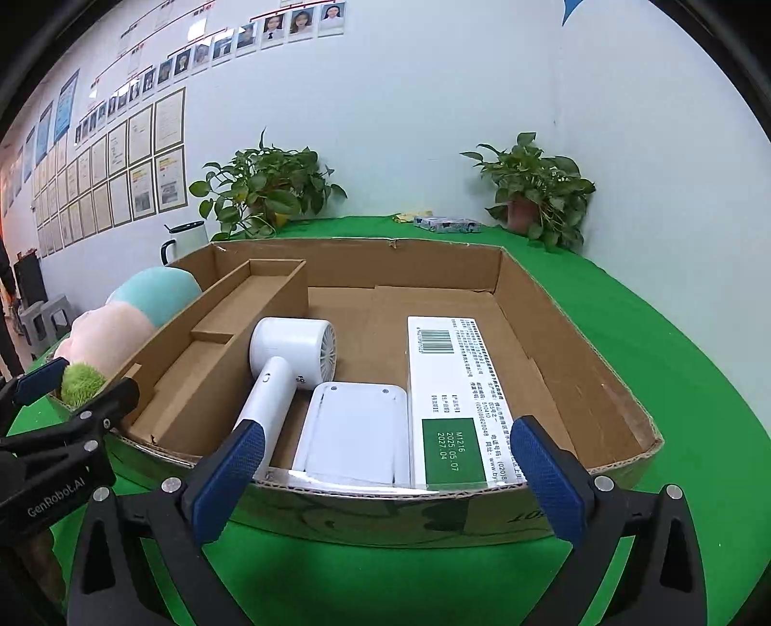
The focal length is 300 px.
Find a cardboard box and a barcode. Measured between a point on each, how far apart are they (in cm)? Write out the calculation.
Cardboard box: at (365, 285), depth ~ 42.9 cm
Barcode: at (432, 342), depth ~ 25.3 cm
Offset across the image ~ 10.4 cm
Depth offset = 42.9 - 25.3 = 17.6 cm
Total distance = sqrt(offset across the image**2 + depth offset**2) = sqrt(10.4**2 + 17.6**2) = 20.4 cm
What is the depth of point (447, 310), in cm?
37.4
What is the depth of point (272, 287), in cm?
29.0
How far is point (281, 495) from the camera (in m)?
0.103
